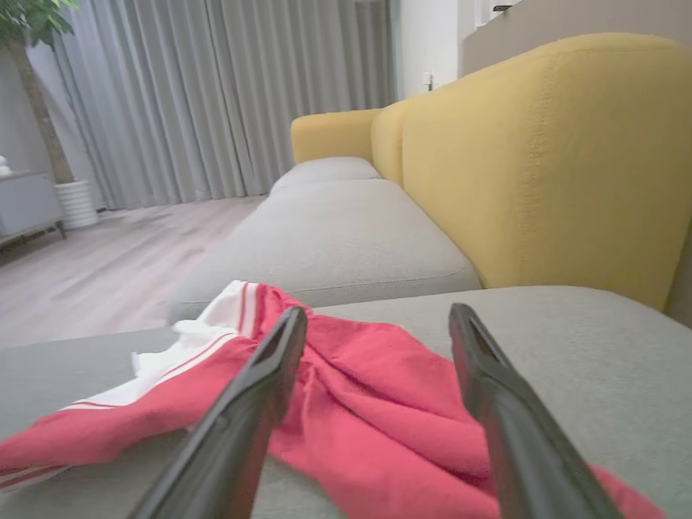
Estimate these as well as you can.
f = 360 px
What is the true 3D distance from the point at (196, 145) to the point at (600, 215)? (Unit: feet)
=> approximately 11.6 feet
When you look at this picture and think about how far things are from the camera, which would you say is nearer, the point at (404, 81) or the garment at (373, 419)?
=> the garment at (373, 419)
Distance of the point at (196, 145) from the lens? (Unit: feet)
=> approximately 11.3 feet
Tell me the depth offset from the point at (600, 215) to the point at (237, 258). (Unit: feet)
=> approximately 0.6 feet
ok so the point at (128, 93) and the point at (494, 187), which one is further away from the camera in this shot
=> the point at (128, 93)
